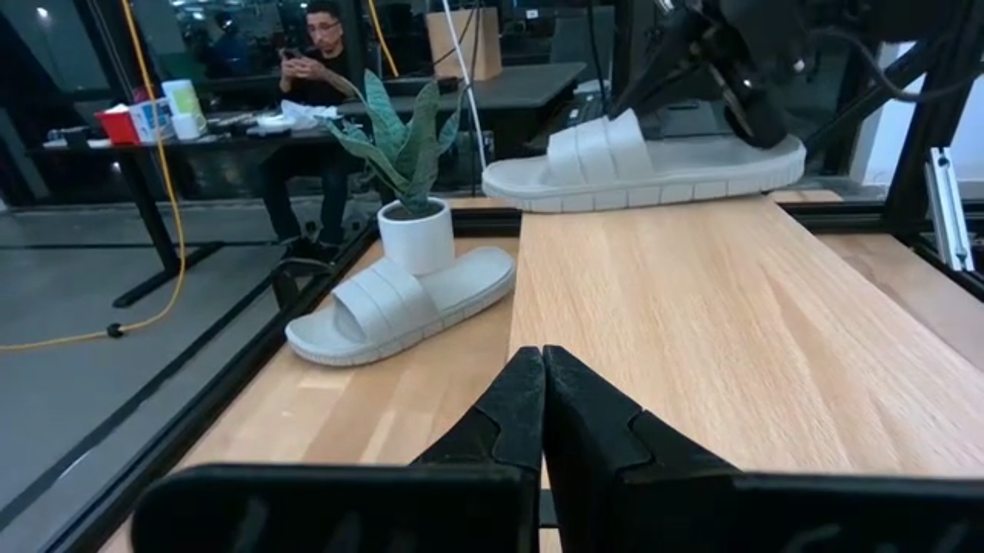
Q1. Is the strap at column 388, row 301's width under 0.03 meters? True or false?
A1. False

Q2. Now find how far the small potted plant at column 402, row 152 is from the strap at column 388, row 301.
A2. Approximately 19.8 centimeters

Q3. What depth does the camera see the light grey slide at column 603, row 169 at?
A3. Approximately 38.7 centimeters

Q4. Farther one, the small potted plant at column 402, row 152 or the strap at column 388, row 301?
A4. The small potted plant

